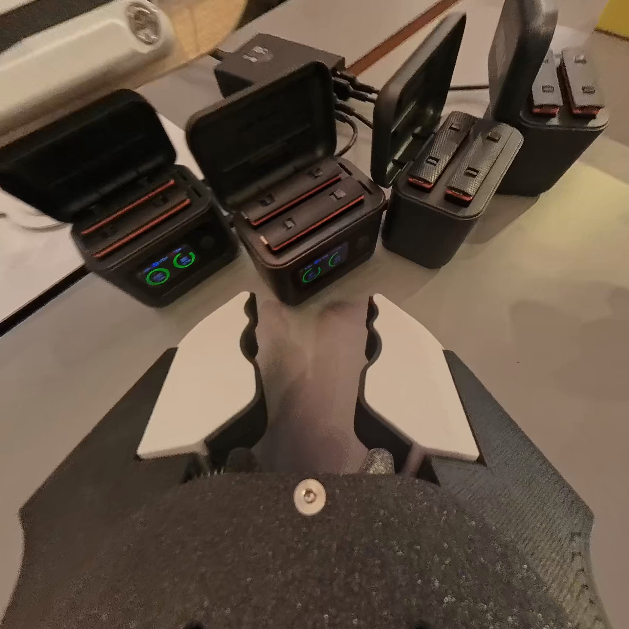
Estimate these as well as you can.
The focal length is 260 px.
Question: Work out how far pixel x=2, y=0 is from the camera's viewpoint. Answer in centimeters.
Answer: 9.4 centimeters

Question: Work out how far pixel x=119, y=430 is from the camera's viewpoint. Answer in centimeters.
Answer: 6.3 centimeters

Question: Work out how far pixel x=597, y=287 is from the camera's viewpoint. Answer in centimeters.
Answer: 16.1 centimeters

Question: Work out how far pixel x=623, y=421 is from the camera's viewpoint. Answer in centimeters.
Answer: 13.4 centimeters

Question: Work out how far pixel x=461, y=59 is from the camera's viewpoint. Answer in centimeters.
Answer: 25.8 centimeters

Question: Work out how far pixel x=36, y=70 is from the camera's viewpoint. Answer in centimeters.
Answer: 9.5 centimeters

